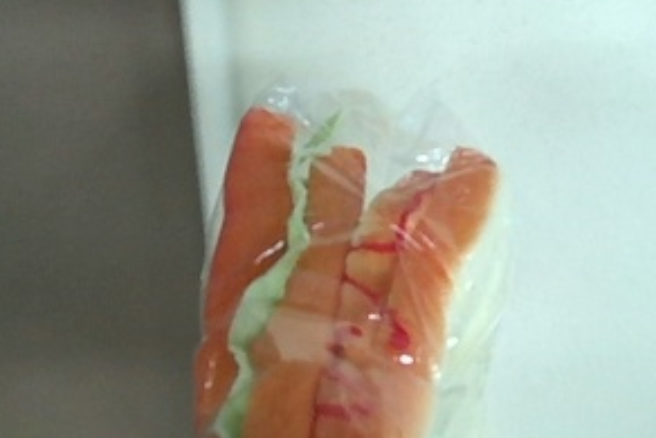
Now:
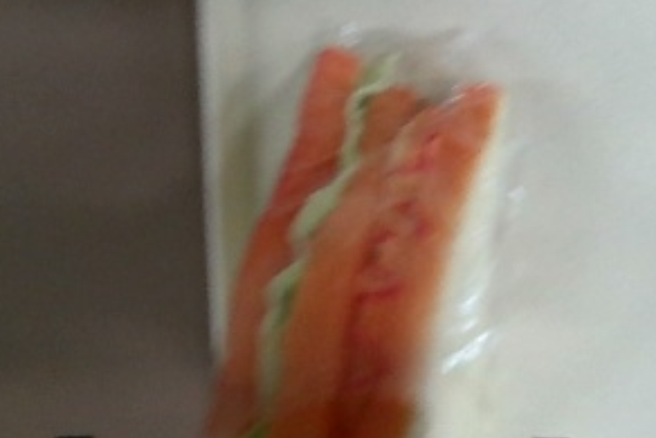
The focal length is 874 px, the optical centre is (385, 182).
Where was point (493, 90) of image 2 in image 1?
moved
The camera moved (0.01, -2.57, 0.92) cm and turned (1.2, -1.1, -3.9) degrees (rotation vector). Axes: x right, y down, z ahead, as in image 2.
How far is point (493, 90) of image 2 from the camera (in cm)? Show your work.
Same point in image 1: it moved, so can't triangulate
Depth ≈ 21.7 cm
